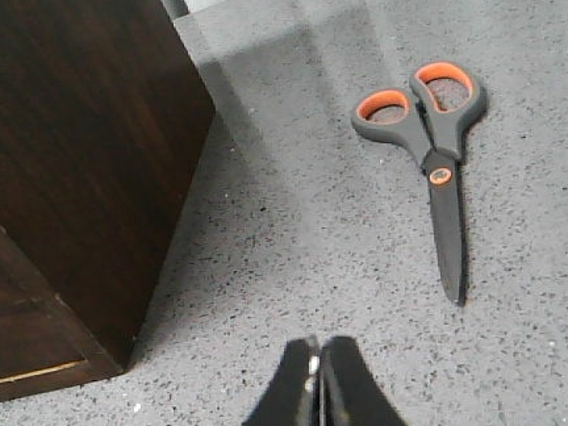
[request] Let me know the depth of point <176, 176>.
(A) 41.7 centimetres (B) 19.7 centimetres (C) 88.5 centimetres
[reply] A
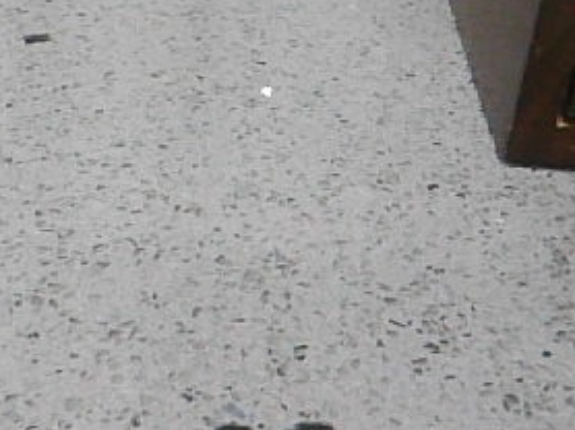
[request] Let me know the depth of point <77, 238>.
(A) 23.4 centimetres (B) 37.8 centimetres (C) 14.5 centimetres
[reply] A
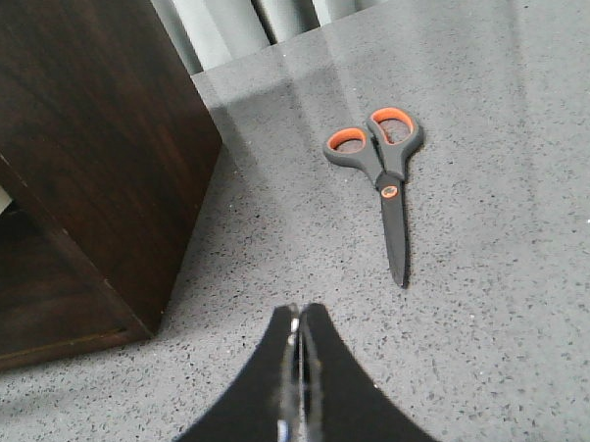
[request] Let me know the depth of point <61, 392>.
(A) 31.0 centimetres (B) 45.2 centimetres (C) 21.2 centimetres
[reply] A
